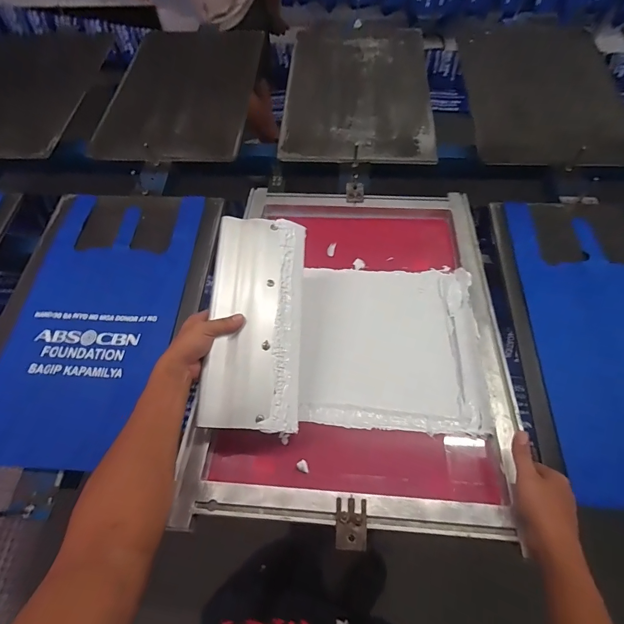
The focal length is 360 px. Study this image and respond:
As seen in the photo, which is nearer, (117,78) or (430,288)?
(430,288)

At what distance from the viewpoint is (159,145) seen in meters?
0.940

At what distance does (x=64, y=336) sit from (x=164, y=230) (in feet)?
0.995

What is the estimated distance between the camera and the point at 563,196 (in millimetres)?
826

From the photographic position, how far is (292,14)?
201.1 cm

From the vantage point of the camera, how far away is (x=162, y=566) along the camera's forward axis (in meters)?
0.612

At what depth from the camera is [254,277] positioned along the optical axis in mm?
567

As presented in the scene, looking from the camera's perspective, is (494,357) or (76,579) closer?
(76,579)

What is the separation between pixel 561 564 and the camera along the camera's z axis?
0.368 meters

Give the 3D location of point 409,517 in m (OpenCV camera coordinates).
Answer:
(0.124, 0.260, 0.453)

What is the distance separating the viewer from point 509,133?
92.0 centimetres

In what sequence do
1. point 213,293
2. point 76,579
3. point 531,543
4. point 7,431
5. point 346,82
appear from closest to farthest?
point 76,579, point 531,543, point 213,293, point 7,431, point 346,82

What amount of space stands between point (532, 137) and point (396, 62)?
0.454 meters

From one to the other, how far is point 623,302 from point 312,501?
2.226ft

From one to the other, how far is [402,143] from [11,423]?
1.026 metres

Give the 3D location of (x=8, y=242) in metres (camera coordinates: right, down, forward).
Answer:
(-1.149, -0.263, 1.355)

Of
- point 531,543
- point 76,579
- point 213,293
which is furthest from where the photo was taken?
point 213,293

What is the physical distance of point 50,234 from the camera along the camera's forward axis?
826 mm

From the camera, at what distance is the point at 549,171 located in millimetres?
857

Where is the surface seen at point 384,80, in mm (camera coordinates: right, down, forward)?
(208, -667, 1028)

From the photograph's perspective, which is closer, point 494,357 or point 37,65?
point 494,357

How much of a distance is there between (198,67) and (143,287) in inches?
29.55

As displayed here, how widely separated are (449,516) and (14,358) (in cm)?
79.2
